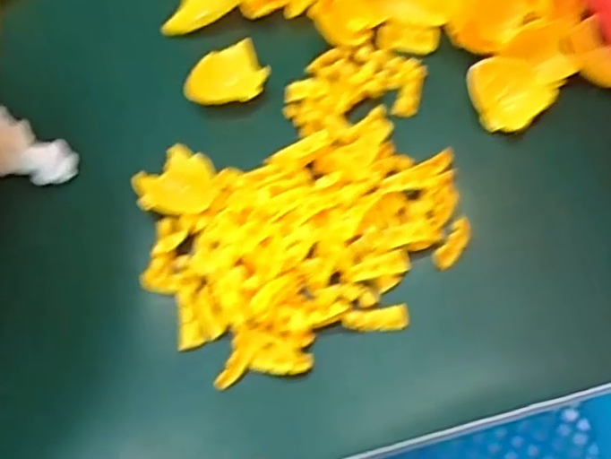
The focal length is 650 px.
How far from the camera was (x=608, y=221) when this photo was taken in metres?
0.406

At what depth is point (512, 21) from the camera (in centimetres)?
39.8

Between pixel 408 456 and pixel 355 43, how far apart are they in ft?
0.850

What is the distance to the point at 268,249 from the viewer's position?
1.080 feet

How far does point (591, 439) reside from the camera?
16.00 inches

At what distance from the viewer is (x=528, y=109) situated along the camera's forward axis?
0.366m

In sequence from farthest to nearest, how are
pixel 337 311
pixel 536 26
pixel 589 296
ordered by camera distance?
pixel 589 296
pixel 536 26
pixel 337 311

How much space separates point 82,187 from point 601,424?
0.372m

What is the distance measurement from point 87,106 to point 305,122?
0.171m

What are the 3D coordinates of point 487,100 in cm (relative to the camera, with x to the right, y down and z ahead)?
(10.4, -7.4, 37.3)

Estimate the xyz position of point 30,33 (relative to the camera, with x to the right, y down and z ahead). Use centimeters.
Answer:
(-17.5, -12.5, 41.7)

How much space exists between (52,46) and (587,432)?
0.424 meters

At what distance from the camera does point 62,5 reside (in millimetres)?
435

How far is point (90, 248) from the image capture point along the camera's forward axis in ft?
1.507

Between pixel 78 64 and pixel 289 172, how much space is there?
192 millimetres

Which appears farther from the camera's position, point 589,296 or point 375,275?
point 589,296

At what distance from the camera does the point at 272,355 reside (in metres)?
0.314

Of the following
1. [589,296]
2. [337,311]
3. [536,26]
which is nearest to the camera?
[337,311]

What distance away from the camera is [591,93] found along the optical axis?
38.7 centimetres

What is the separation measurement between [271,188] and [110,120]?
0.181 m

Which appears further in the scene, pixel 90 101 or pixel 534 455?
pixel 90 101

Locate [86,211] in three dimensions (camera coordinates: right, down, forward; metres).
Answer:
(-0.152, -0.013, 0.453)

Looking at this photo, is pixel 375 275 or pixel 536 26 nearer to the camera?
pixel 375 275
